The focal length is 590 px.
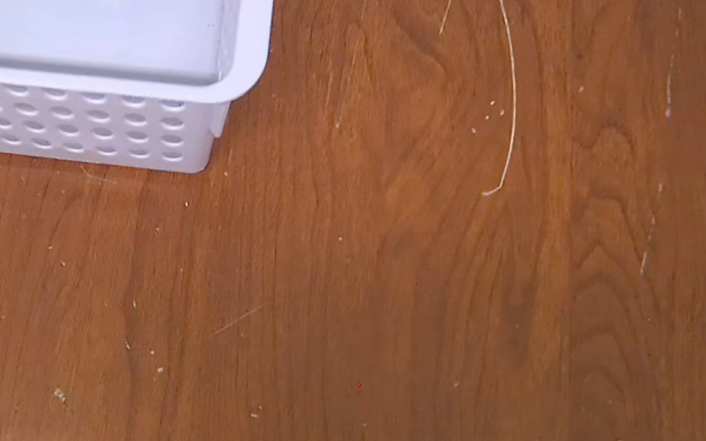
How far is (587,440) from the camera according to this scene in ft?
0.939

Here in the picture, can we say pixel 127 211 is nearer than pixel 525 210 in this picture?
Yes

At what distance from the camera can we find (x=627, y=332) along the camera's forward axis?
30.7 centimetres

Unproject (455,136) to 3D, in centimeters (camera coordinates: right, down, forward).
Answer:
(4.2, -3.5, 31.5)

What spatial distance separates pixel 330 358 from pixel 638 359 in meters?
0.131

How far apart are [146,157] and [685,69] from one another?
0.259 m

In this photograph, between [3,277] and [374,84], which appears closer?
[3,277]

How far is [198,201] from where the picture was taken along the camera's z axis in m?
0.270

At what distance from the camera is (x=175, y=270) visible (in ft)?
0.844

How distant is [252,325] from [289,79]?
11.5 cm

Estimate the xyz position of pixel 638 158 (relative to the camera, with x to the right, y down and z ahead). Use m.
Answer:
(0.120, -0.023, 0.336)

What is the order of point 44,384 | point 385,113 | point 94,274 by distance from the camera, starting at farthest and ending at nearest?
1. point 385,113
2. point 94,274
3. point 44,384

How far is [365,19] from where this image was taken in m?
0.323

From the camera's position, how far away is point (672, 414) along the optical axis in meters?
0.300

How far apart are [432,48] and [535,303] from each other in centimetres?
12.3

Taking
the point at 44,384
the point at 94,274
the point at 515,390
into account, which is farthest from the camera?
the point at 515,390

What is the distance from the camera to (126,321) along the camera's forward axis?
0.244 metres

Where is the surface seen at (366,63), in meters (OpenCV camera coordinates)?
(0.002, -0.069, 0.315)

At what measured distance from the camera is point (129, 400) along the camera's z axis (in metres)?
0.234

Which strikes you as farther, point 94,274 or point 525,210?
point 525,210

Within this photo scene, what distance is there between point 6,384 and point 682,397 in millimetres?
290

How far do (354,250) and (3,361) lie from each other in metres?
0.166

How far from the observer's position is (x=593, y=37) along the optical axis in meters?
0.351
